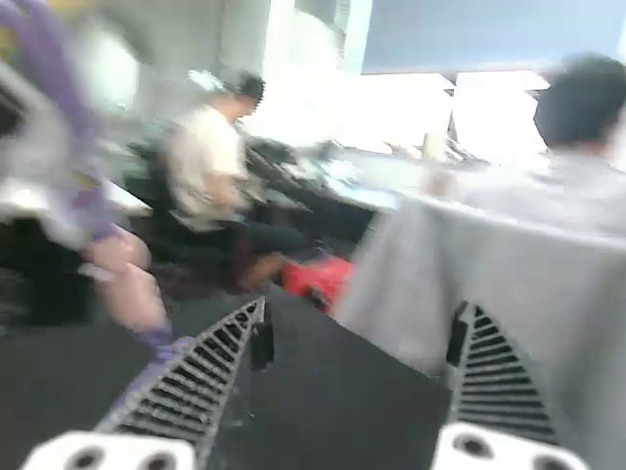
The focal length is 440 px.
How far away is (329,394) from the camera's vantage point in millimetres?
526

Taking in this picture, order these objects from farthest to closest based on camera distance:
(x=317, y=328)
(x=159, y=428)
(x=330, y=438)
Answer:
(x=317, y=328) → (x=330, y=438) → (x=159, y=428)

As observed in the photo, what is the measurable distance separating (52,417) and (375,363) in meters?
0.38

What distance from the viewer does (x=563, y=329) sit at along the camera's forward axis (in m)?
0.56

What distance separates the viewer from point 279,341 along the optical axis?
626mm

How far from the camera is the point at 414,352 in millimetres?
682

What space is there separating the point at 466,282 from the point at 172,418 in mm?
619

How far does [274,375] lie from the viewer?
54.8 centimetres

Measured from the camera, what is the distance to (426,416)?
0.51 meters

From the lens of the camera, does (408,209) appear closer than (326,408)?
No

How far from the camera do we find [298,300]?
76.4 centimetres

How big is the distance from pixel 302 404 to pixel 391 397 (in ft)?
0.37

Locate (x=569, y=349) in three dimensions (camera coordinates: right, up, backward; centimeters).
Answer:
(32.9, -14.9, -56.1)

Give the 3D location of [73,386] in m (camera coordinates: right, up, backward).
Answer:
(-0.257, -0.170, -0.488)

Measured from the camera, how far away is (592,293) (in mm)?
539

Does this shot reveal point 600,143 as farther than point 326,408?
Yes

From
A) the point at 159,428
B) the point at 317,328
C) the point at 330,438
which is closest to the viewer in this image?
the point at 159,428

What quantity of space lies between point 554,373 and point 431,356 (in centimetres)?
16.2

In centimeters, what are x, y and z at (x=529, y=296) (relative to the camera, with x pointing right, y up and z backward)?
(29.1, -8.6, -58.6)

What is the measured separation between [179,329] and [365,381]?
0.879ft

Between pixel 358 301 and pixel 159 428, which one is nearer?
pixel 159 428

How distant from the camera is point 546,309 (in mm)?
575

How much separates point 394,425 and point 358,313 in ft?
0.82
